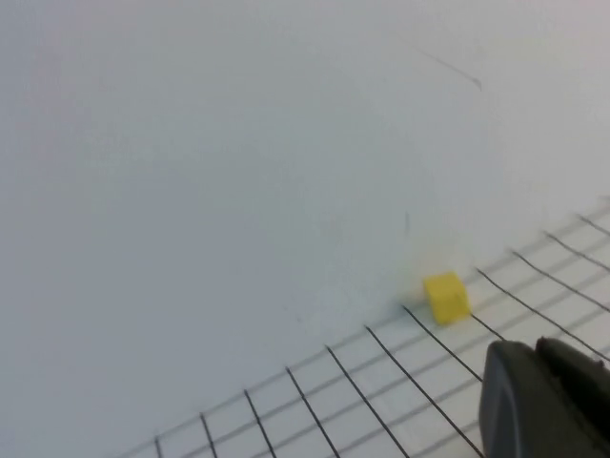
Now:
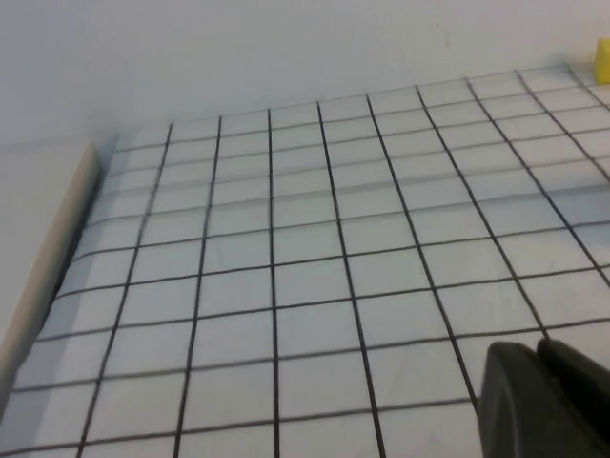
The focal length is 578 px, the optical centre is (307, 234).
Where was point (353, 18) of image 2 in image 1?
[209, 338]
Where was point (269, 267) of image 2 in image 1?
out of view
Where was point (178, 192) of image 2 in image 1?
out of view
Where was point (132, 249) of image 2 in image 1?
out of view
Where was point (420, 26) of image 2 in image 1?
[272, 323]
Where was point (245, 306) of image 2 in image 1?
out of view
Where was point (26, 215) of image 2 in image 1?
out of view
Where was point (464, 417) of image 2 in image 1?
out of view
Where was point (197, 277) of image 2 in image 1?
out of view
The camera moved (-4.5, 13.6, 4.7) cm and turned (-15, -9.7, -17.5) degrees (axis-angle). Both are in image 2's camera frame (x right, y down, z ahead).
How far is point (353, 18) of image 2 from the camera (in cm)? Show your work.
Same point in image 1: (209, 338)
Lens distortion: small
With the camera's turn undone = (209, 338) rotated by (15, 9.7, 17.5) degrees = (304, 168)
Disparity in y = 168 − 18 = 150 px
Pixels from centre = 168 − 234 = -66 px
Depth = (focal length × move down − pixels from centre × move ahead) ÷ disparity = (578 × 13.6 − (-66) × 4.7) ÷ 150 = (7860.8 − (-310.2)) ÷ 150 = 8171 ÷ 150 = 54.5 cm
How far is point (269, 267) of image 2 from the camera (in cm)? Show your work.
Same point in image 1: out of view, so can't triangulate
Estimated depth ≈ 40.0 cm
